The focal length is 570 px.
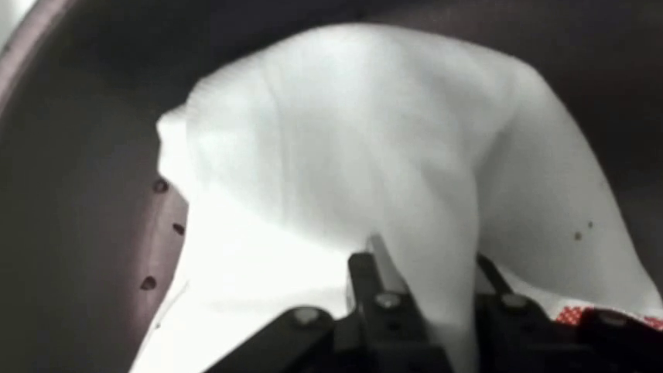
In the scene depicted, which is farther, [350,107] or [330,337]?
[350,107]

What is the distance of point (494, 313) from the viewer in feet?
0.407

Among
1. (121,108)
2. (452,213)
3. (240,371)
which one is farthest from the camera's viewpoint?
(121,108)

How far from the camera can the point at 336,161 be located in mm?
158

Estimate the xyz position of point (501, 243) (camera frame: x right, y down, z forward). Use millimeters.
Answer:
(50, 17, 169)

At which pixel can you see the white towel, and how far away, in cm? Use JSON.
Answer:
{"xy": [348, 128], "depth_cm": 15.8}

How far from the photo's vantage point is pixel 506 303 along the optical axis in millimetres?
128

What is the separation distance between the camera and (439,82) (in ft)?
0.518

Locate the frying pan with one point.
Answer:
[46, 244]

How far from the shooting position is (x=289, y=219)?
158mm

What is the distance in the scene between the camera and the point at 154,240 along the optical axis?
0.688ft

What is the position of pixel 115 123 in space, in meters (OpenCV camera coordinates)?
(-0.069, -0.020, 0.180)

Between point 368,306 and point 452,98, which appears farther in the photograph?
point 452,98

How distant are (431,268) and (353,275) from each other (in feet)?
0.064

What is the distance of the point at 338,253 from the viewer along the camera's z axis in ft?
0.512

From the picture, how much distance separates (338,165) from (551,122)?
2.49 inches

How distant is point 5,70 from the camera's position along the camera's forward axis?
145 mm

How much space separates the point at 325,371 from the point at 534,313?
0.159ft

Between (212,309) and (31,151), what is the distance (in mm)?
71
